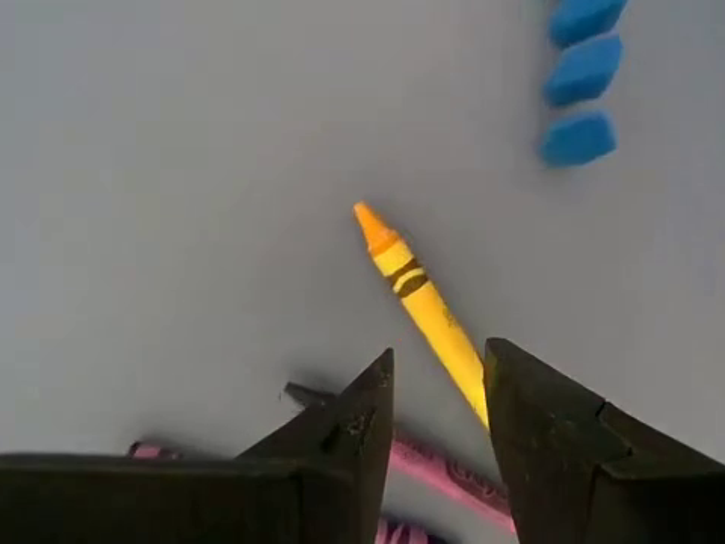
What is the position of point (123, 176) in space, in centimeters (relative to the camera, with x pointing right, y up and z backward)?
(-5.6, 2.3, -11.7)

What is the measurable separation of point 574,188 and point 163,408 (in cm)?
11.7

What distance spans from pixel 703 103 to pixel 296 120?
0.099 metres

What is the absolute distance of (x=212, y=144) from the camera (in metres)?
0.116

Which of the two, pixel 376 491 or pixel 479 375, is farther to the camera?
pixel 479 375

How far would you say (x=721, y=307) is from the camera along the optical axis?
4.83 inches

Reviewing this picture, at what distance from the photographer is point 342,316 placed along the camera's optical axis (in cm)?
12.2

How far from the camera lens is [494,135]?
0.382ft

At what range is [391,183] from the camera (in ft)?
0.387

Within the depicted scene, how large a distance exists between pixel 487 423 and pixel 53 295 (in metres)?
0.111

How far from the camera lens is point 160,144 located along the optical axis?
0.116 m

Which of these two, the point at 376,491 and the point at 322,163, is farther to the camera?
the point at 322,163

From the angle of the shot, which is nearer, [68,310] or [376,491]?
[376,491]

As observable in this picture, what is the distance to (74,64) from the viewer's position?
0.374ft

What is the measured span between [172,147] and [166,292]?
0.035m

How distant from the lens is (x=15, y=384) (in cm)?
12.4

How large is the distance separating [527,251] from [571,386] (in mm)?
49

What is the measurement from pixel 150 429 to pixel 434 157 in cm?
9.9

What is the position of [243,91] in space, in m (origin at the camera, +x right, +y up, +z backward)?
(-0.027, 0.042, -0.115)

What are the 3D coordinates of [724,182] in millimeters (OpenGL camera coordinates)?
(91, 23, -118)

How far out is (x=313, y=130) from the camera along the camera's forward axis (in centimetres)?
11.6
